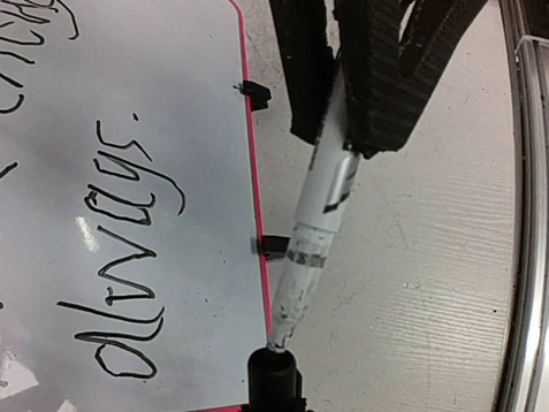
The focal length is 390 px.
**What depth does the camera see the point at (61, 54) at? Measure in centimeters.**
23.6 centimeters

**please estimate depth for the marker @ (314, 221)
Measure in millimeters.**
78 millimeters

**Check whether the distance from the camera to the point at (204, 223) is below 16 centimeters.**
No

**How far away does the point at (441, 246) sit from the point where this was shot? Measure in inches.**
12.2 inches

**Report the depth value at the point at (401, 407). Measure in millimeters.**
268 millimeters

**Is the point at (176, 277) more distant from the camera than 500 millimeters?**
No

